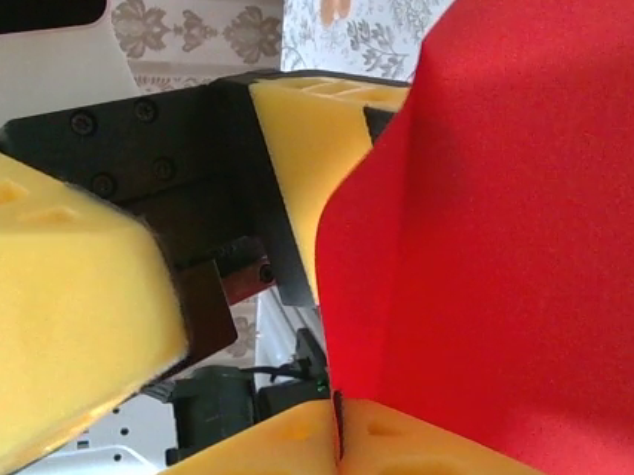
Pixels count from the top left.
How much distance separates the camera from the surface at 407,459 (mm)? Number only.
72
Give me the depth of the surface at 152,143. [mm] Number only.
144
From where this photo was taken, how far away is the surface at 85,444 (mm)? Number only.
431
